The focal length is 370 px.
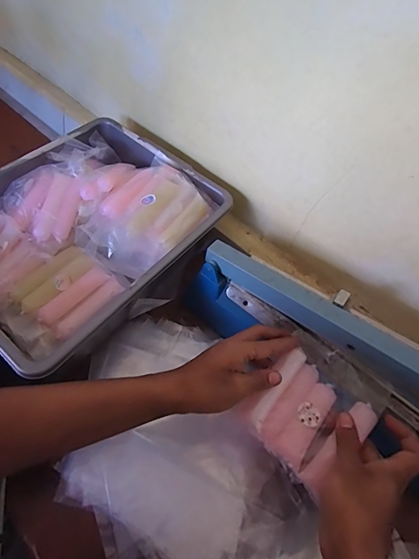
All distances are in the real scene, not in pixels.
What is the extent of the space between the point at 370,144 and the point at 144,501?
488mm

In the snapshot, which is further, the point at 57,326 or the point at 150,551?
the point at 57,326

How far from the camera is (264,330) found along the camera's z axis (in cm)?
48.1

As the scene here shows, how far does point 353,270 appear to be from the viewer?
1.825ft

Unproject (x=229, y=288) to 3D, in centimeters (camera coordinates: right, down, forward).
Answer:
(2.5, 0.7, 53.5)

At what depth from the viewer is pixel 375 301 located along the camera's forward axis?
572 millimetres

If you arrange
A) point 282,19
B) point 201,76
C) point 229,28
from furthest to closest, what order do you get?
point 201,76, point 229,28, point 282,19

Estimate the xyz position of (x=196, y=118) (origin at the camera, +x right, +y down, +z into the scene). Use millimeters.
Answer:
(-22, -265, 574)

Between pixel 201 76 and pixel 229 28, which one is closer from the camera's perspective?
pixel 229 28

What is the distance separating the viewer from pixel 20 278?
51.9 cm

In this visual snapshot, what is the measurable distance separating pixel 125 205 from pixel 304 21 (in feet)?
1.089

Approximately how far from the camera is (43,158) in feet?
1.840

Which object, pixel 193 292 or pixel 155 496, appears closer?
pixel 155 496

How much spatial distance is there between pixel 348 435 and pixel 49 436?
0.309 m

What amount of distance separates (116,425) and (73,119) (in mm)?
643

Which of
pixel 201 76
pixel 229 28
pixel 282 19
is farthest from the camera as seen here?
pixel 201 76

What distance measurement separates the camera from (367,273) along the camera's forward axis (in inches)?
21.43

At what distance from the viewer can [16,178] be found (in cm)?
53.1

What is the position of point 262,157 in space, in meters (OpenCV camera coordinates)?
(0.074, -0.178, 0.522)

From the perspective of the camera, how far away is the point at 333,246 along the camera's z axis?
55.5 cm

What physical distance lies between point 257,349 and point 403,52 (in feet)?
1.113

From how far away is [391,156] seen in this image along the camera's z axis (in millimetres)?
422

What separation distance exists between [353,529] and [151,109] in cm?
61.3
